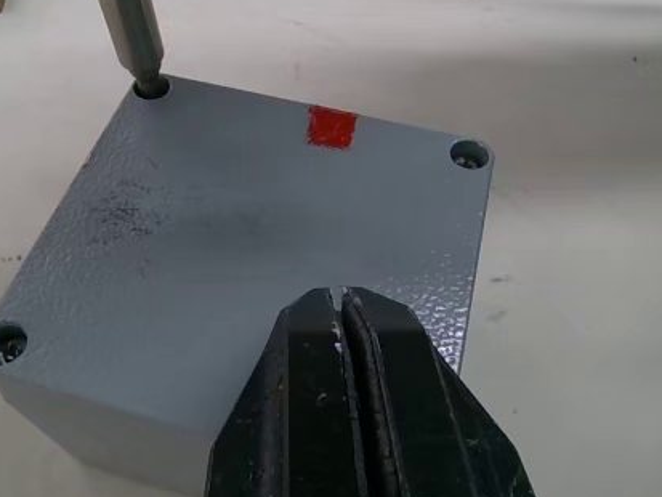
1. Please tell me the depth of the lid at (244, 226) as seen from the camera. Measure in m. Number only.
0.110
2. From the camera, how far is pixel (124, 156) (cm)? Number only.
11.6
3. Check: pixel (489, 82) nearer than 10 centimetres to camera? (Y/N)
N.
